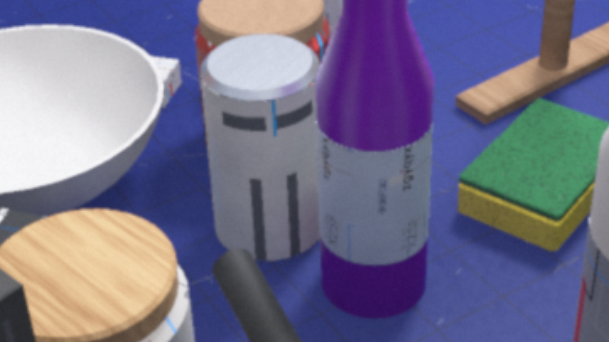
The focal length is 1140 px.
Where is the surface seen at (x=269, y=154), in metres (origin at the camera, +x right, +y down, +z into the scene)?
(-0.019, -0.009, 0.624)

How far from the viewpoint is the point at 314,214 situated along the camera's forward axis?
0.669 metres

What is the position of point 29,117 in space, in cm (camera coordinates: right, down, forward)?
(-19.1, -3.7, 78.7)

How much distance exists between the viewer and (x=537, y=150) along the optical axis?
2.319 ft

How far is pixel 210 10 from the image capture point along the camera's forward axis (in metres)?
0.704

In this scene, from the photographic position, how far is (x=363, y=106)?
553mm

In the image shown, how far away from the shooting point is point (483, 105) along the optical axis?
77.8cm

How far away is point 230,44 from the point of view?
64.0 centimetres

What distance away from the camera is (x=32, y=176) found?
2.439 ft

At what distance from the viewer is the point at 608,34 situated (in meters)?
0.847

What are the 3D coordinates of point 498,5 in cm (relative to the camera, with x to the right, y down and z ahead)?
(15.5, -13.2, 91.0)

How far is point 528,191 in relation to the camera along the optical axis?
67.6cm
